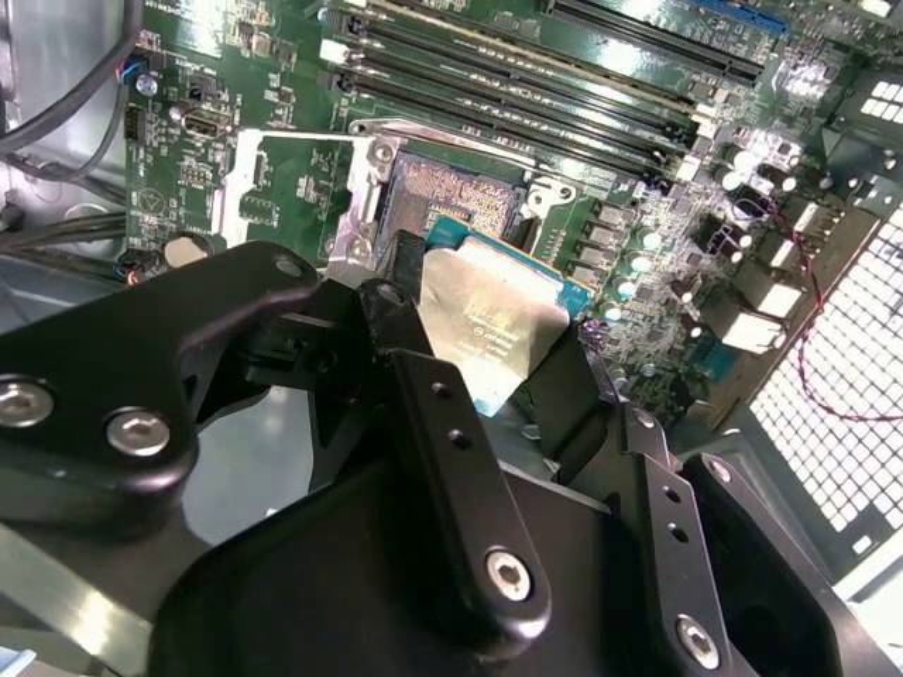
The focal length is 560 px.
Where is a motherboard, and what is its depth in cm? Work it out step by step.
Pixel: (625, 141)
Opposite edges: (129, 212), (892, 212)
Apparent size = 892 − 129 = 763 px
True size ≈ 32.7 cm
Depth = focal length × true size / apparent size = 560 × 32.7 / 763 = 24.0 cm
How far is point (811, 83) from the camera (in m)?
0.228
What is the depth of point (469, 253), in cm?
14.1
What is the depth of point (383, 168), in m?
0.241
